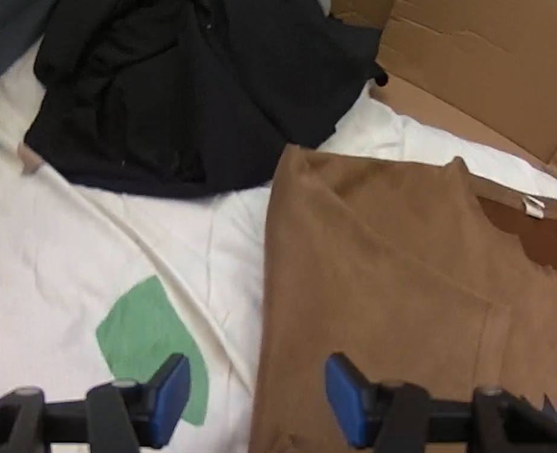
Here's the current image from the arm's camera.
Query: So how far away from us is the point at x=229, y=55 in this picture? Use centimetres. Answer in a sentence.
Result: The z-distance from the camera to the point at x=229, y=55 is 29.8 cm.
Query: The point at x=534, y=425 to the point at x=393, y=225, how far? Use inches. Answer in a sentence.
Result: The segment joining the point at x=534, y=425 and the point at x=393, y=225 has a length of 9.4 in.
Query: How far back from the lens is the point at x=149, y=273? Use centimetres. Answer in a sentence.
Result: Seen from the camera, the point at x=149, y=273 lies at a depth of 23.0 cm.
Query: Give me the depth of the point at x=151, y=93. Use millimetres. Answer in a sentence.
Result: The point at x=151, y=93 has a depth from the camera of 291 mm.
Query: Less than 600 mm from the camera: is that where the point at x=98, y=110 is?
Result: yes
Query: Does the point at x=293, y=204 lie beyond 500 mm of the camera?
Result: no
